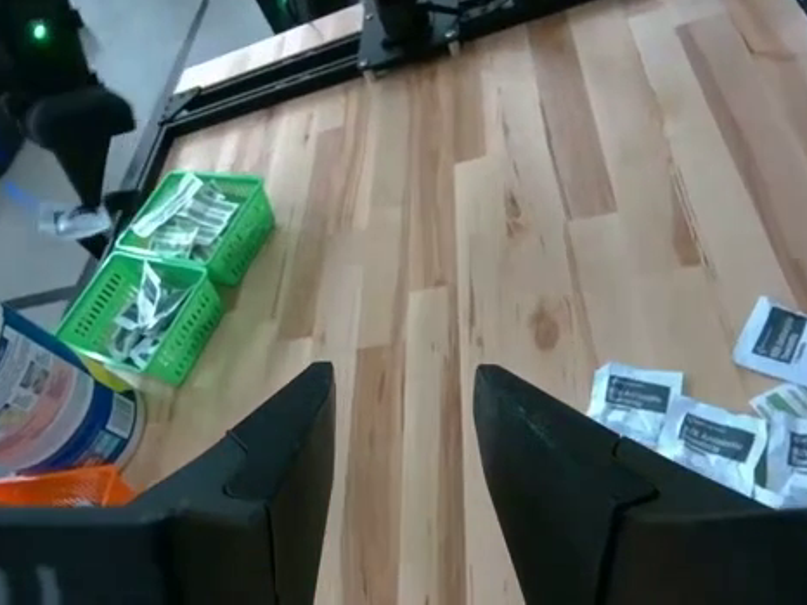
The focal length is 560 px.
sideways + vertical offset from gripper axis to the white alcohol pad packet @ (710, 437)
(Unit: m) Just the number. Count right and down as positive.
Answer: +0.196, +0.134
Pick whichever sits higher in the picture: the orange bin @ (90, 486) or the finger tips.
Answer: the finger tips
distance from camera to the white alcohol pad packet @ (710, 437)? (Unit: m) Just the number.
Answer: 0.328
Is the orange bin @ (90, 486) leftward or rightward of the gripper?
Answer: left
